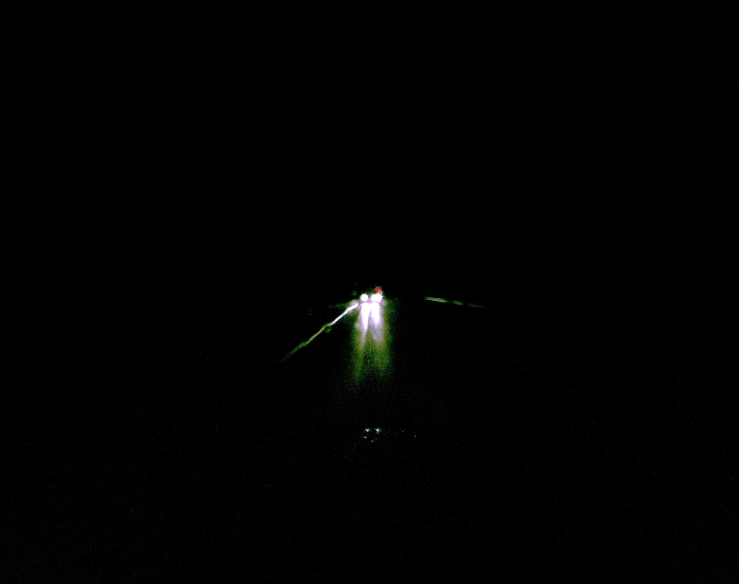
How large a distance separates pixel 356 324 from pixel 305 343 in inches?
217

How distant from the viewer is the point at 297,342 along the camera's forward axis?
8.01 metres

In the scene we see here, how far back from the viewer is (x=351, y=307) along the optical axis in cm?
2674

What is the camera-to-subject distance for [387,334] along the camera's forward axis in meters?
10.2

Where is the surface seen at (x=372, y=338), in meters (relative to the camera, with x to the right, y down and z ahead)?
(0.05, 1.62, 9.63)

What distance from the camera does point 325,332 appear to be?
11.5m

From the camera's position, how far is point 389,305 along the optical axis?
28.4m

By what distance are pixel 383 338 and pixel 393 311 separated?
11364 mm

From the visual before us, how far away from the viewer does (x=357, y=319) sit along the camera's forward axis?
1638 cm

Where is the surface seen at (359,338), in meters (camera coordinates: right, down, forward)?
(-0.42, 1.59, 9.50)

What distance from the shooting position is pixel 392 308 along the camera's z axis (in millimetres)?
23961

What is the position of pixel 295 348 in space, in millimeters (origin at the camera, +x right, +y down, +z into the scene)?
(-2150, 1539, 7417)

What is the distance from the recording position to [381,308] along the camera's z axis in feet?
83.4

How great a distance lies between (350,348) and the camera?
778 centimetres
